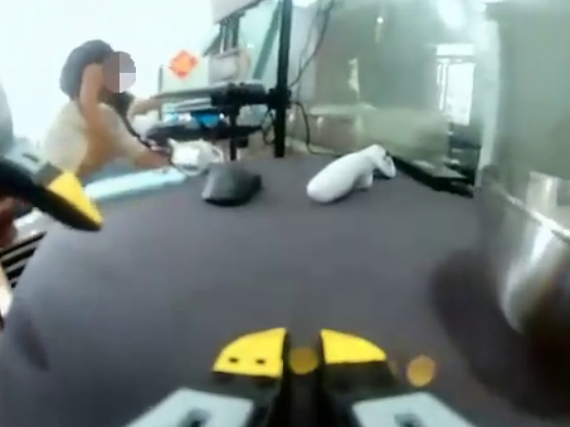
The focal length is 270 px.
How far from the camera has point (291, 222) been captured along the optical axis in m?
0.26

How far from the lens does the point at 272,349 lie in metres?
0.09

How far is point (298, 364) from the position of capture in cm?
11.2

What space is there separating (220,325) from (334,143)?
888 mm

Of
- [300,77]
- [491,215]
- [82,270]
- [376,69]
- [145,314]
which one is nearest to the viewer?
[491,215]

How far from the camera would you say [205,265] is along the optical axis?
0.625 ft

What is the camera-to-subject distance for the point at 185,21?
2857mm

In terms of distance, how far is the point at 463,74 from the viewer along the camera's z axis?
0.42 metres

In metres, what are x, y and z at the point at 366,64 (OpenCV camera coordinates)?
(0.244, -0.458, 0.690)

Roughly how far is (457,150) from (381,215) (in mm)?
384

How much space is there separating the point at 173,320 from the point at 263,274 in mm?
73

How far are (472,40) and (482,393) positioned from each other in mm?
622

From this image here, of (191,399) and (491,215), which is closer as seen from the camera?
(191,399)

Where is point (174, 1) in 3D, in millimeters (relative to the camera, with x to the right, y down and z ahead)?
(-1638, -2967, 2591)

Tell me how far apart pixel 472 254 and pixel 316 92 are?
0.93m

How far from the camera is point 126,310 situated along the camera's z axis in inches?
5.39

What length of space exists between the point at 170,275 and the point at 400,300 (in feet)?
0.53

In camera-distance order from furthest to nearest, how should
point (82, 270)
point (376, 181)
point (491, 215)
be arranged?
point (376, 181)
point (82, 270)
point (491, 215)

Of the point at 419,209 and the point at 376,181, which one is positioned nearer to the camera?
the point at 419,209

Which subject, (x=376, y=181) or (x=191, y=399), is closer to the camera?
(x=191, y=399)

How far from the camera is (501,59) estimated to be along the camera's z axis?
326 mm

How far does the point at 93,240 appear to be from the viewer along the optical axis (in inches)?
8.28

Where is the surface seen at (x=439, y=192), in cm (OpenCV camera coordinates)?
(25.3, -3.4, 38.1)
